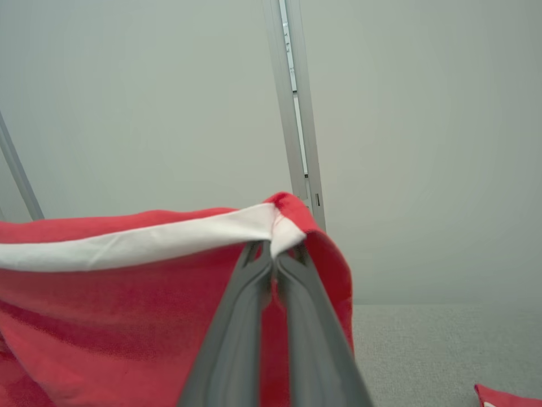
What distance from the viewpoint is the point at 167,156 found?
605 millimetres

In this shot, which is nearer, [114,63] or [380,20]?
[380,20]

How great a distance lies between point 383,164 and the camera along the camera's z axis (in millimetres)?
509

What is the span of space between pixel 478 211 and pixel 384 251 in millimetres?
178

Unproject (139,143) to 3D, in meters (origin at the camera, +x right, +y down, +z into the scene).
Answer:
(-0.293, -0.132, 0.604)

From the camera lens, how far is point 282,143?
543 mm

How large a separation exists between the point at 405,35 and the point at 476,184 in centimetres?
27.9

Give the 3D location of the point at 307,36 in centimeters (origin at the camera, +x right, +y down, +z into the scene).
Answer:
(6.1, -28.2, 46.5)

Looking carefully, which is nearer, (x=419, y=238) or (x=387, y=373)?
(x=387, y=373)

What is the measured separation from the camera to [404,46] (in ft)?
1.435

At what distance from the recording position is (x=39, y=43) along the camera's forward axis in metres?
0.554

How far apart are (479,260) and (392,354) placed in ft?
0.944

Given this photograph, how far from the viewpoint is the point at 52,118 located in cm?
62.1

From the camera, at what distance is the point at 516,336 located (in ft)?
1.258

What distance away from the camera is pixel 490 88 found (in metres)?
0.433

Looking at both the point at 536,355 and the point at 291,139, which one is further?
the point at 291,139

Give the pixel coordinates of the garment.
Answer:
[118,316]

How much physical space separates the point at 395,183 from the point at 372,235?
0.364ft
